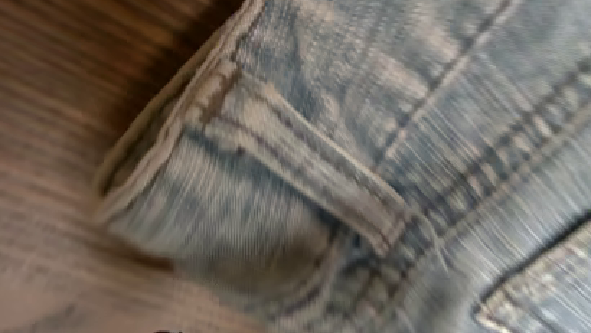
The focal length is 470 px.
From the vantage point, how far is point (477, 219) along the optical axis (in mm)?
127

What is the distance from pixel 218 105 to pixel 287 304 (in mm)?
54

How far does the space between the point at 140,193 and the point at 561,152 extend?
0.111 metres

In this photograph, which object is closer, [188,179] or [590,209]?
[188,179]

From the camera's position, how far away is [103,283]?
0.377ft

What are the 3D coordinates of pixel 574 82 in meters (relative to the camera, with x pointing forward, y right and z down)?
(0.118, 0.075, -0.023)

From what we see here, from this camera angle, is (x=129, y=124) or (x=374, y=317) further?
(x=374, y=317)

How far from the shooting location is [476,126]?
4.62 inches

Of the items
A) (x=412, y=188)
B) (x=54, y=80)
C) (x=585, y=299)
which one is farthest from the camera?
(x=585, y=299)

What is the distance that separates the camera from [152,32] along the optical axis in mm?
99

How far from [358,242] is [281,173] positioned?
2.8 centimetres

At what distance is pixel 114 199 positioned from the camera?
10.8 cm

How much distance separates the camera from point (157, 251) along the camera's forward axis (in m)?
0.113

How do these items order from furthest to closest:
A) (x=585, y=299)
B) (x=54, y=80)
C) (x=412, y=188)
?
(x=585, y=299)
(x=412, y=188)
(x=54, y=80)

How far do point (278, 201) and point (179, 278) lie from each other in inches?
1.23

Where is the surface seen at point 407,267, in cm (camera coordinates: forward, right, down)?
(12.5, 3.1, 2.8)

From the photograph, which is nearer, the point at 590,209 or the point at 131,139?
the point at 131,139

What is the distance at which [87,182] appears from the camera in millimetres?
107

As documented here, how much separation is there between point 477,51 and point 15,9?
0.317 feet

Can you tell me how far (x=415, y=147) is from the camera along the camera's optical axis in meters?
0.116

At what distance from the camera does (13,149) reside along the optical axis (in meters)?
0.102

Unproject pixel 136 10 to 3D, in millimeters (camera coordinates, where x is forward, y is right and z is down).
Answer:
(97, -30, -30)
